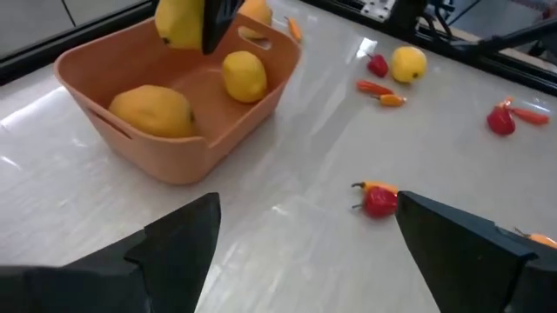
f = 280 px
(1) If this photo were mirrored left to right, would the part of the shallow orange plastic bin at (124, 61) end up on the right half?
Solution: yes
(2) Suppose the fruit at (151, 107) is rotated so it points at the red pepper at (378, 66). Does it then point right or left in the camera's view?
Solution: right
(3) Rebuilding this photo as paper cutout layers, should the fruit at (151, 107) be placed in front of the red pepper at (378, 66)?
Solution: yes
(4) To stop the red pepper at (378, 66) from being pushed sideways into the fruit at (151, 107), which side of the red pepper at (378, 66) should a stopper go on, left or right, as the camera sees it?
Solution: left
